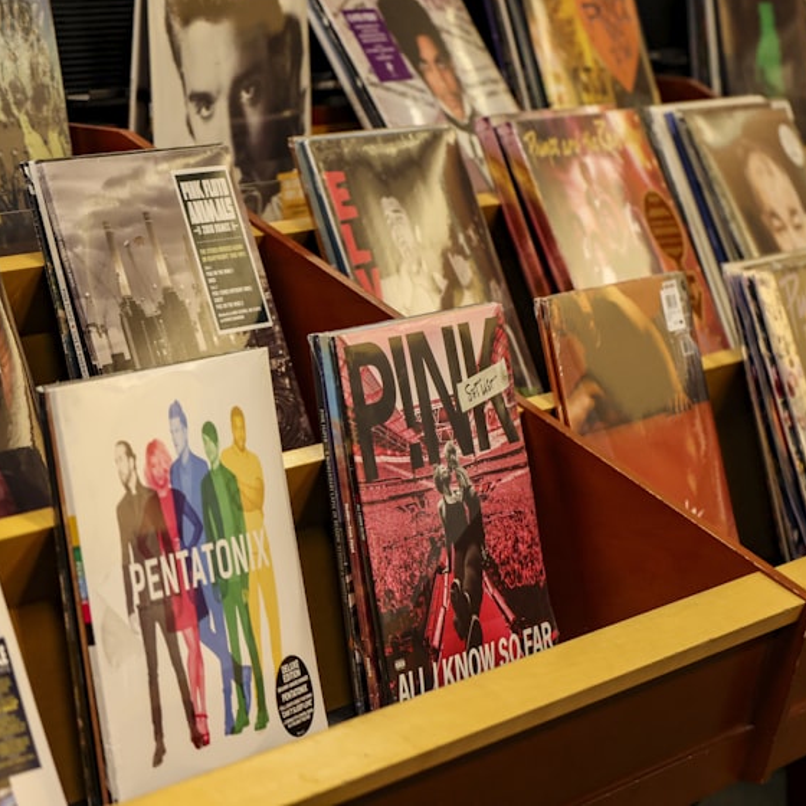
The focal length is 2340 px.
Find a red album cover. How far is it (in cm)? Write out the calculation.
Location: (442, 497)
Edges: (422, 315), (465, 678)
Size in pixels = √((465 - 422)² + (678 - 315)²) = 366 px
Actual size ≈ 30.0 cm
Distance from the camera = focal length · actual size / size in pixels = 2340 · 30.0 / 366 = 191.8 cm
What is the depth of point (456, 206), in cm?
222.0
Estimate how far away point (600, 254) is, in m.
2.28
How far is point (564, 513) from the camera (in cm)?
199.9
